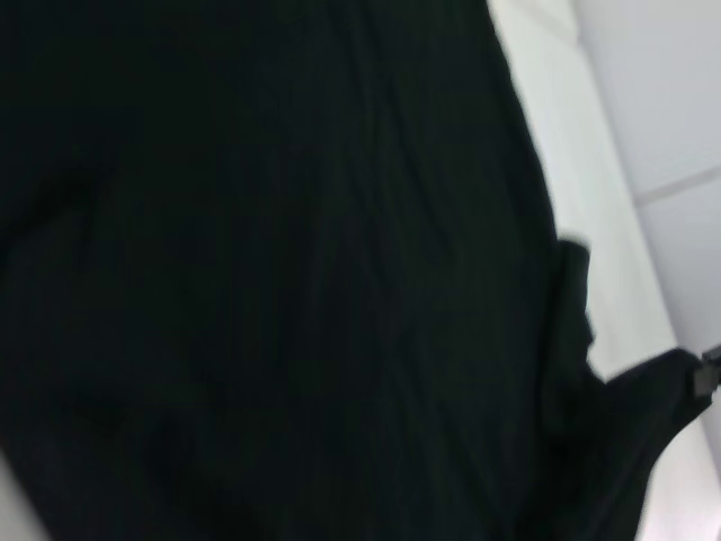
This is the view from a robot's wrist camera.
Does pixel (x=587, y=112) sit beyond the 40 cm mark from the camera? Yes.
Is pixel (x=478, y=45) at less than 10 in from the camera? No.
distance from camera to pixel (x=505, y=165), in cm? The depth is 51.7 cm.
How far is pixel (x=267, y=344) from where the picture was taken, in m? Its depth is about 0.269 m.
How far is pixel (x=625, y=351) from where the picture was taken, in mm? 656 mm.
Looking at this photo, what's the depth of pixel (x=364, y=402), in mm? It's roughly 306 mm from the lens.
